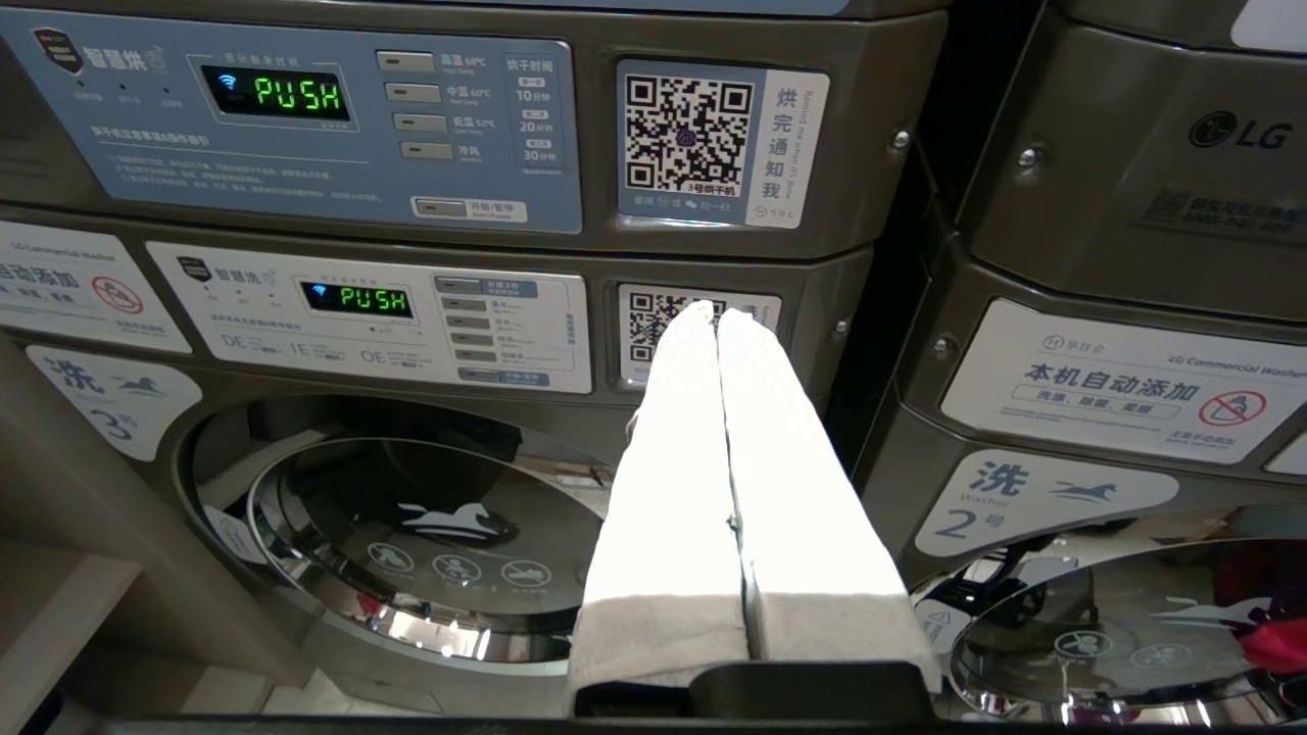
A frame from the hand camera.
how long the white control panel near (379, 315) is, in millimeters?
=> 285 millimeters.
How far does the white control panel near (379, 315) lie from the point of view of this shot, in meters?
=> 0.447 meters.
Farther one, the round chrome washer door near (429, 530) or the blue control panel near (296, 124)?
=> The round chrome washer door.
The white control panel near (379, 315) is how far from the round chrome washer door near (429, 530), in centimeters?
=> 32.8 centimeters.
